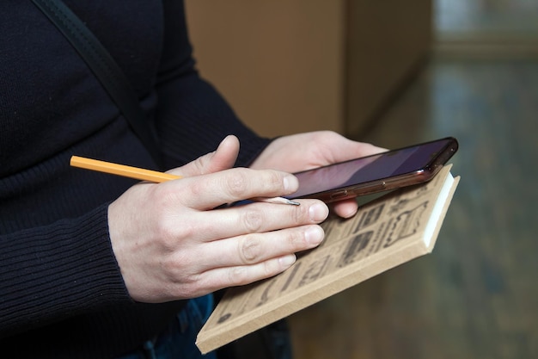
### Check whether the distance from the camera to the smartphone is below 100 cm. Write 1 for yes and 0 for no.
1

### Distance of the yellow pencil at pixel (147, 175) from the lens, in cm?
roughly 79.3 cm

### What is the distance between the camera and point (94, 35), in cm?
roughly 91.4 cm

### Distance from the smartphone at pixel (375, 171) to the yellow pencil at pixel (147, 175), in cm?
roughly 16.8 cm

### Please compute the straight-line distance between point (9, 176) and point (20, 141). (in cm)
roughly 3.0 cm

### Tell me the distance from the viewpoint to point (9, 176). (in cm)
roughly 85.3 cm

